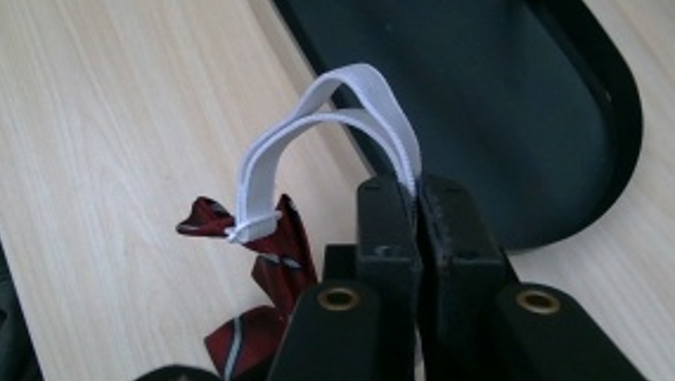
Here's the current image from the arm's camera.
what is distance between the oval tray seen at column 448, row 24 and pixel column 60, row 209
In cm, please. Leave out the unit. 26.2
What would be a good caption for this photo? A robot gripper holds up a white band with striped dark red fabric attached.
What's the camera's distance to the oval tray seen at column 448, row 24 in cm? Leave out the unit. 32.2
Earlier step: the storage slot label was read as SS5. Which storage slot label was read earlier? The storage slot label was read as SS5.
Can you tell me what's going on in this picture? A black gripper is holding a loop of white elastic band over a light wood-grain surface. Dark red fabric with pale stripes hangs from the band. A dark tray with a rounded end sits behind it.
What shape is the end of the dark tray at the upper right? The end of the tray that shows is rounded.
